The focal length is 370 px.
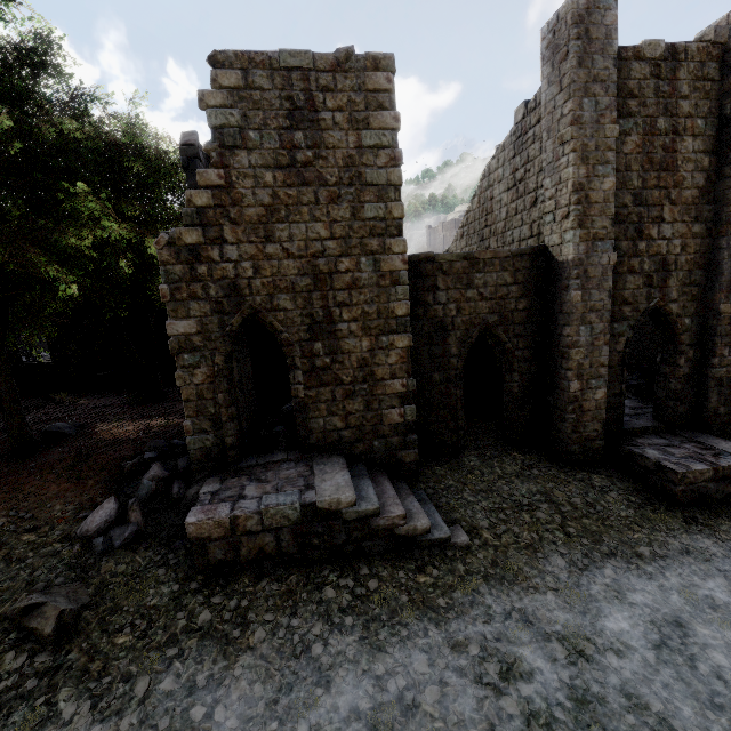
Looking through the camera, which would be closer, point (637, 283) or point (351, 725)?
point (351, 725)

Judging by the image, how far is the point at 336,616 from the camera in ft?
22.4

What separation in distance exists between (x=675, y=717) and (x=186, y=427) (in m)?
10.6

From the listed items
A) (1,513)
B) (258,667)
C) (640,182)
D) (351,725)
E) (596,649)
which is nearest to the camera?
(351,725)

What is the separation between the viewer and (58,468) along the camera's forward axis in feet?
34.0

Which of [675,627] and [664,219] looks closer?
[675,627]

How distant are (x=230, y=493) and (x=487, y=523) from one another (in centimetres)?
623

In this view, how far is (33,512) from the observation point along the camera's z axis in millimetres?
8867

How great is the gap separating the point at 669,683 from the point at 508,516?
385cm

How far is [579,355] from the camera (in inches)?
423

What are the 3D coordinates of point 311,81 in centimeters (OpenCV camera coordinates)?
(-126, -661, 851)

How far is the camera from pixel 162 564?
25.3 ft

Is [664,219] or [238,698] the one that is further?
[664,219]

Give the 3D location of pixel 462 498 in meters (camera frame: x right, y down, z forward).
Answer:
(2.62, 3.62, 9.94)

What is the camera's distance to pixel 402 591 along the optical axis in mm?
7344

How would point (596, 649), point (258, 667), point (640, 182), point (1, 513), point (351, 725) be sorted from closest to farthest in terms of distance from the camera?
point (351, 725), point (258, 667), point (596, 649), point (1, 513), point (640, 182)

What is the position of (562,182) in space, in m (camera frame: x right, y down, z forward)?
(5.55, -5.16, 10.30)

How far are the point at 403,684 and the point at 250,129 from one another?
11.3 m

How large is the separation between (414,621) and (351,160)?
10056 millimetres

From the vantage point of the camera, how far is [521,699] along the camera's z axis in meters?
5.70

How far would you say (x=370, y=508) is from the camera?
25.9ft

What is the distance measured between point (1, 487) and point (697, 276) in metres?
20.8

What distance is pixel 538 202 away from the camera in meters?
11.9
